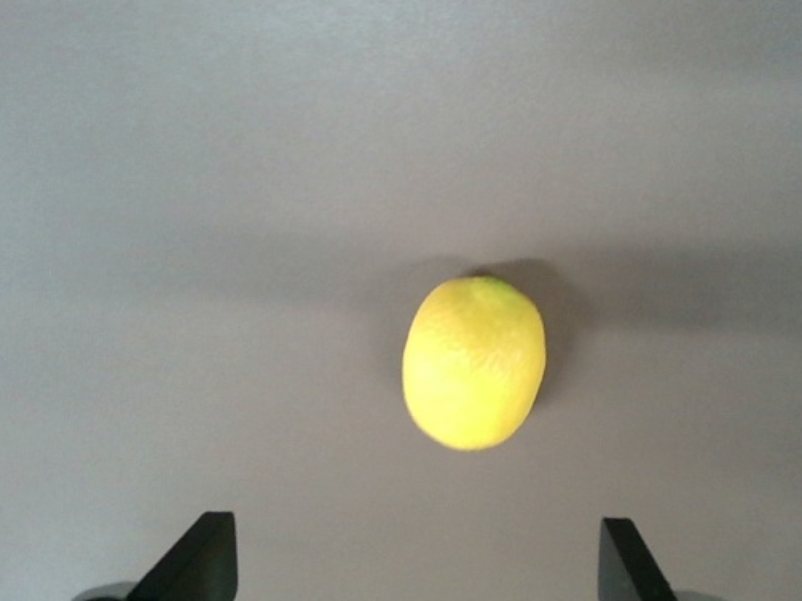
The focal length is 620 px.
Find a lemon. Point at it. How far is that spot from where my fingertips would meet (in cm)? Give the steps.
Where the fingertips would meet: at (419, 548), depth: about 16.4 cm
Lemon: at (475, 338), depth: about 24.8 cm
Ahead = object depth - fingertip depth = 24.8 - 16.4 = 8.4 cm
Right of the fingertips: about 1.8 cm
Down from the fingertips: about -5.3 cm
Distance = sqrt(ahead^2 + right^2 + down^2) = sqrt(8.4^2 + 1.8^2 + (-5.3)^2) = 10.1 cm
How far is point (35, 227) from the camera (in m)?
0.331
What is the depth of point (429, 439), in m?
0.342
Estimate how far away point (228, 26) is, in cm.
26.6
